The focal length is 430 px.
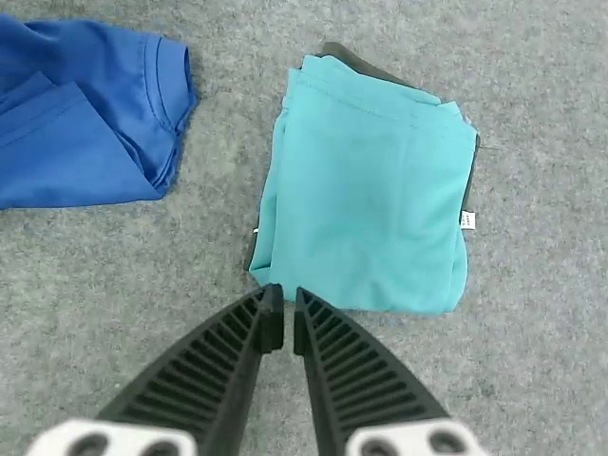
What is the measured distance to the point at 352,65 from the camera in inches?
13.50

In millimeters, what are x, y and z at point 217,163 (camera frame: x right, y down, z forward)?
(-70, -47, 311)

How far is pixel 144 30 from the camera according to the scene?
0.31 metres

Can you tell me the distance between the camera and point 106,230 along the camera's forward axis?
28.5 cm

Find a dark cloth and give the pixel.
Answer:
(334, 52)

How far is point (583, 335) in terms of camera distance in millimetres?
389

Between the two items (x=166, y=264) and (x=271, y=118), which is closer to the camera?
(x=166, y=264)

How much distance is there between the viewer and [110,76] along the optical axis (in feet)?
0.91

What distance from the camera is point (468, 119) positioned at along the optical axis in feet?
1.25

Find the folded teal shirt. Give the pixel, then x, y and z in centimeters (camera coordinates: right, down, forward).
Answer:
[370, 181], at (4.1, -3.3, 30.2)

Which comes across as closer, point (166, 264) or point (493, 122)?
point (166, 264)

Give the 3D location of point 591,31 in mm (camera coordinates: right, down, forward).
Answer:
(286, -203, 439)

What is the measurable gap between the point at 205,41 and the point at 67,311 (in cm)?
21.1

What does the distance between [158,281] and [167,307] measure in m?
0.02

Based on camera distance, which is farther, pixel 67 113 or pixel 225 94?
pixel 225 94

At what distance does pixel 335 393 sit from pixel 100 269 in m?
0.24

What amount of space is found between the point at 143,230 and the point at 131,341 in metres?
0.07

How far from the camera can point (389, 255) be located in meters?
0.31

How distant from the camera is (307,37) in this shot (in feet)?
1.13
